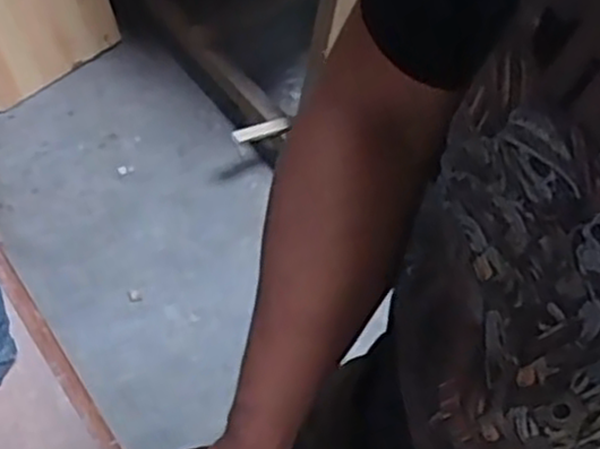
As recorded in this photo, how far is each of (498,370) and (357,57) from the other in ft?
0.572

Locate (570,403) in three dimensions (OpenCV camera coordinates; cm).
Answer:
(9.9, 6.8, 30.2)

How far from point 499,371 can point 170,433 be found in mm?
1128

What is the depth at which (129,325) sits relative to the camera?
148.7 cm

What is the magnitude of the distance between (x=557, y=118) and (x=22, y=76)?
165.7 centimetres

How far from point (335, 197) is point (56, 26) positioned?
1.513m

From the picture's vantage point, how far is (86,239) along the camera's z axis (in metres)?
1.579

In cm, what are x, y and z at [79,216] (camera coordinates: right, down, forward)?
(-47.2, -1.8, 161.6)

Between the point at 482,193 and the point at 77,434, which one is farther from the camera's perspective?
the point at 77,434

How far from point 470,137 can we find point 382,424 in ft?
0.905

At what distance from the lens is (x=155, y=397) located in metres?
1.402

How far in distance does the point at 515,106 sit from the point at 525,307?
90mm

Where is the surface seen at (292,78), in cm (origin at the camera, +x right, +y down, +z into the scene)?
(-3.0, -34.7, 197.9)

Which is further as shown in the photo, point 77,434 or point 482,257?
point 77,434

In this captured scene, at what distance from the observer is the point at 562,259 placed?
316mm

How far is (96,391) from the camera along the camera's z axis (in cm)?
137.7

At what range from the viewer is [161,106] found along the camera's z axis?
182.4 centimetres

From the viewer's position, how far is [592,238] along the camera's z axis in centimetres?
29.5

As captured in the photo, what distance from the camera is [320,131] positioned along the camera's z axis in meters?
0.429

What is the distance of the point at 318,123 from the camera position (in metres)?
0.428
